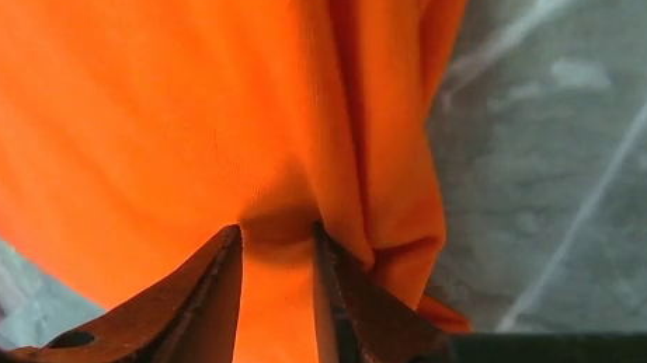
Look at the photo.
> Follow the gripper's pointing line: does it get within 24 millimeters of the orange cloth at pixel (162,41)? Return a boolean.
False
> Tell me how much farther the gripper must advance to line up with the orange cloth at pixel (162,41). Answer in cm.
Around 2.4 centimeters
